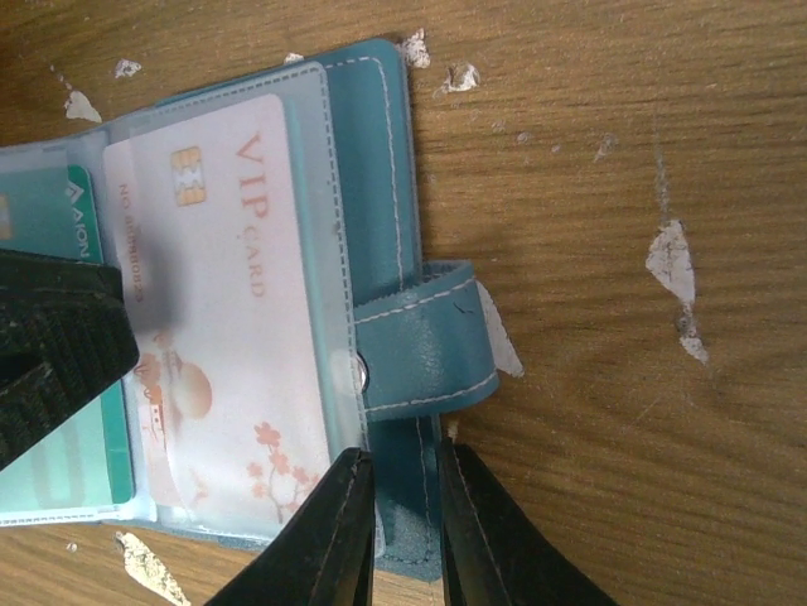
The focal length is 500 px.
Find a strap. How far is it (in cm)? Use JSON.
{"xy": [421, 337], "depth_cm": 8.2}
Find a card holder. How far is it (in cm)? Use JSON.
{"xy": [396, 318], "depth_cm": 8.4}
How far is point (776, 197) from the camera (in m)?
0.072
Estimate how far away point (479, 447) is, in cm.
9.5
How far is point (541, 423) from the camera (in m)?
0.089
